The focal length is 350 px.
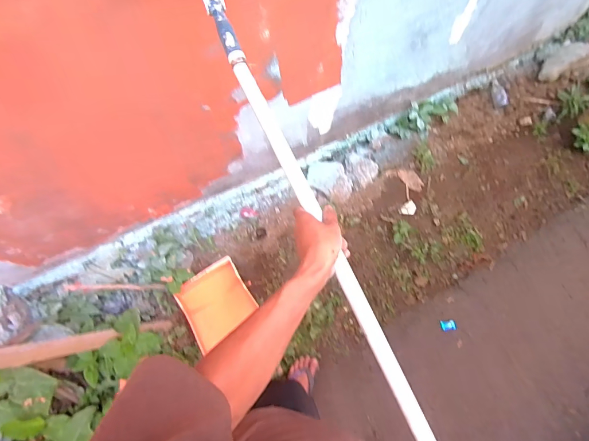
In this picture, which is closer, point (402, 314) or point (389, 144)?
point (402, 314)

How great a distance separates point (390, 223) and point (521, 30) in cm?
114.8

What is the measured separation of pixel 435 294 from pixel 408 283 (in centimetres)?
11.8

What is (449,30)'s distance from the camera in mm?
1427

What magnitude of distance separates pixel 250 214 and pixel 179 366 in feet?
4.453

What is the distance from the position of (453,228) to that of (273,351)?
4.528 ft

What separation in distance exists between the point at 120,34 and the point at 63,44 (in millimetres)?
143

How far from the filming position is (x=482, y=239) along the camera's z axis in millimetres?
1571

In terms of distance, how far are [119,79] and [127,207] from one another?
0.574 m

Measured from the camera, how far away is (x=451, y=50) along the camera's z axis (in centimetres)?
155.5

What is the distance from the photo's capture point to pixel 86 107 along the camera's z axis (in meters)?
1.123

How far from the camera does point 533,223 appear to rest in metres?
1.591

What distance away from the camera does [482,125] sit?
1783 mm

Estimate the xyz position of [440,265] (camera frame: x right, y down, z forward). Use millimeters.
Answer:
(643, 198, 1536)

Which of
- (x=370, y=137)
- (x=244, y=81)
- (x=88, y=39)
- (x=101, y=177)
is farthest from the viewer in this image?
(x=370, y=137)

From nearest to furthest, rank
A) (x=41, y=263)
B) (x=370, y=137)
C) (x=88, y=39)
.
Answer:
(x=88, y=39) < (x=41, y=263) < (x=370, y=137)

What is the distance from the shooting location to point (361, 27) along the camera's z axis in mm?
1174

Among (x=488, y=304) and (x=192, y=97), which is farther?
(x=488, y=304)

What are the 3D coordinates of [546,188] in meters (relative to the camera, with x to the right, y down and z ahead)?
(1.193, -0.153, 1.645)

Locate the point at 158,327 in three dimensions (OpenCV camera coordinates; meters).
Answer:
(-0.563, 0.443, 1.467)

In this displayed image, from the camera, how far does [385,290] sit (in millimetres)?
1516

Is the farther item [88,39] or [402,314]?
[402,314]

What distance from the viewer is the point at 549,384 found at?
4.382 ft
